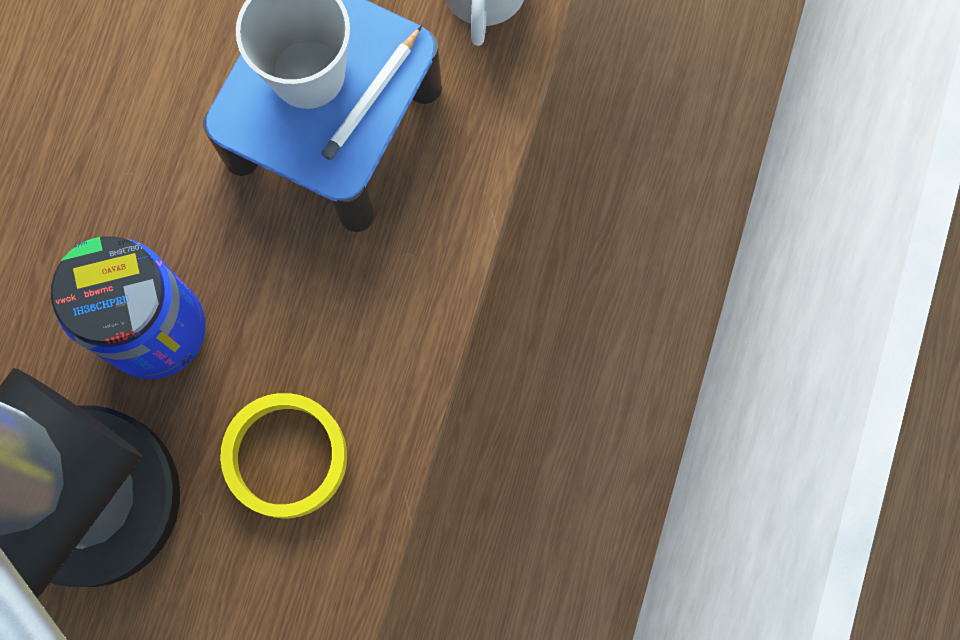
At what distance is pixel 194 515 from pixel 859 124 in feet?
2.01

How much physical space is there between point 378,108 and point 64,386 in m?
0.33

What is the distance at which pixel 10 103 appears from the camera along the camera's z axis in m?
1.16

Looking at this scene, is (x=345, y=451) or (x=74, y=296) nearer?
(x=74, y=296)

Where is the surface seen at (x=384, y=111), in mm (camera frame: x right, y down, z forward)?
(-71, -156, 1060)

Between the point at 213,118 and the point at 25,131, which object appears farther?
the point at 25,131

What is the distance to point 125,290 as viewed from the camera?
0.98 metres

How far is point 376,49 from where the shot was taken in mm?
1070

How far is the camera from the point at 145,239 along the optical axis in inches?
44.72

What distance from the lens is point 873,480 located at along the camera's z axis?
0.81 metres

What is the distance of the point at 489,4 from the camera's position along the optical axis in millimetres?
1126

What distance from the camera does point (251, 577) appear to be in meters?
1.08

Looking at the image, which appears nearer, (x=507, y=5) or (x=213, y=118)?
(x=213, y=118)

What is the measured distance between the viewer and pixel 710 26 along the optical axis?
1.86 metres

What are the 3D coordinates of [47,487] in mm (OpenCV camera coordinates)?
(-268, 104, 879)

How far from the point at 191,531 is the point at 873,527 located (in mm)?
530

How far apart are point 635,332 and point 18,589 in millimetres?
1201
